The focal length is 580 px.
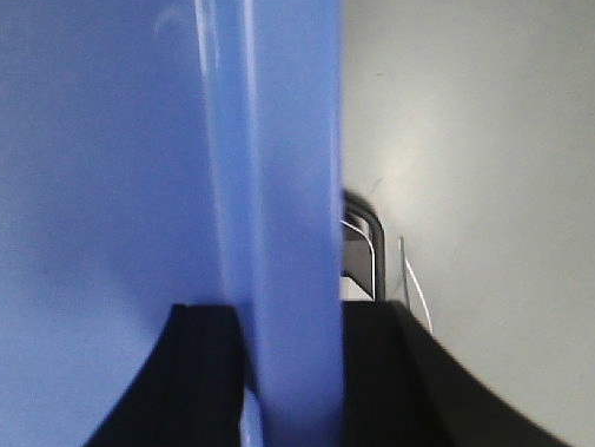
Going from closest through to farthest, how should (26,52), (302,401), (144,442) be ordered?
1. (144,442)
2. (302,401)
3. (26,52)

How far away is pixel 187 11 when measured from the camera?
0.119m

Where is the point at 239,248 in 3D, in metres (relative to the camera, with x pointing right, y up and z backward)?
(-0.012, -0.005, -0.121)

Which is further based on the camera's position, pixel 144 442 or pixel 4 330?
pixel 4 330

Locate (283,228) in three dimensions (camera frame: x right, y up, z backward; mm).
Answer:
(-2, -1, -96)

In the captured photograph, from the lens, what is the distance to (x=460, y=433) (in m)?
0.073

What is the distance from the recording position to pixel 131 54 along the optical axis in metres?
0.125

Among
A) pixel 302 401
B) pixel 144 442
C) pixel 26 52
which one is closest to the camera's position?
pixel 144 442

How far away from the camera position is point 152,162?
13.4cm

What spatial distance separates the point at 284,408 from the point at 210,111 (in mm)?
64

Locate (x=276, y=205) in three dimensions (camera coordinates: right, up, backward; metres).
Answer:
(-0.004, 0.003, -0.095)

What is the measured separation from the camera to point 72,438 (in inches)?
6.17

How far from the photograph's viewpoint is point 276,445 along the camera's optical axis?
10.2 centimetres

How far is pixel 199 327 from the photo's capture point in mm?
104

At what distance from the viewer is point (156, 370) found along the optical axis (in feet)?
0.302

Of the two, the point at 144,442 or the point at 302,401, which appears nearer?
the point at 144,442

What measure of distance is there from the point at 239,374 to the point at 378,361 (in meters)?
0.023

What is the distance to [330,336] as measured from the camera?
97 millimetres

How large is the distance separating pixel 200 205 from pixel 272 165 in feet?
0.157

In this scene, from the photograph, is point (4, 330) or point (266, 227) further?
point (4, 330)

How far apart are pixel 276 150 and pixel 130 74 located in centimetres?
5.4

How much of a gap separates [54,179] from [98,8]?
4.2 cm
